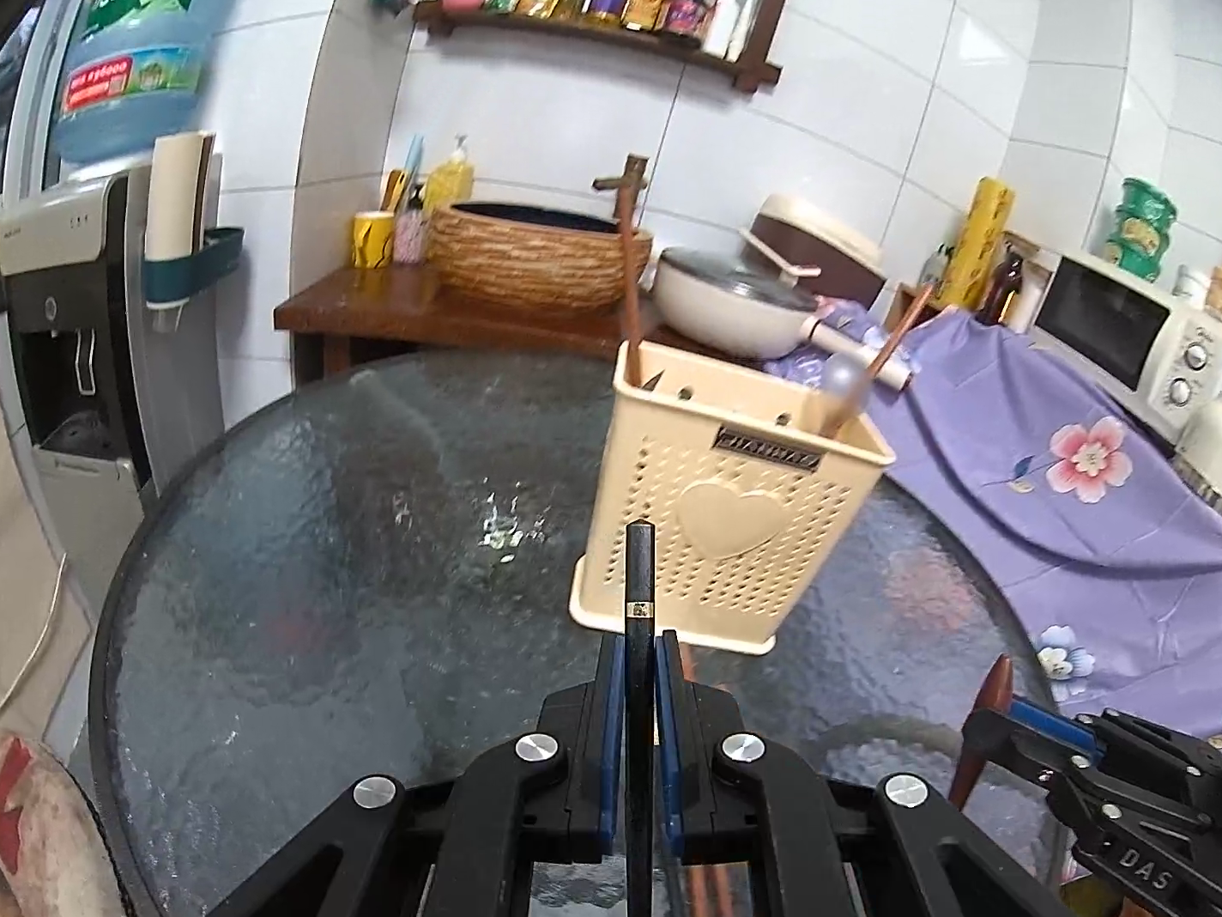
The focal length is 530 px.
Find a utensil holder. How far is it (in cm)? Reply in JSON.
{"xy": [733, 508], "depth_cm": 25.8}
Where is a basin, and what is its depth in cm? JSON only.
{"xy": [540, 255], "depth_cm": 67.1}
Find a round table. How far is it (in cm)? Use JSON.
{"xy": [317, 552], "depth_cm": 29.8}
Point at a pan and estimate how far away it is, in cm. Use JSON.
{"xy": [728, 294], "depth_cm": 72.7}
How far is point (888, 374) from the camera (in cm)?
74.0
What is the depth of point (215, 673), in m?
0.206
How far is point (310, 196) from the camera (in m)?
0.610
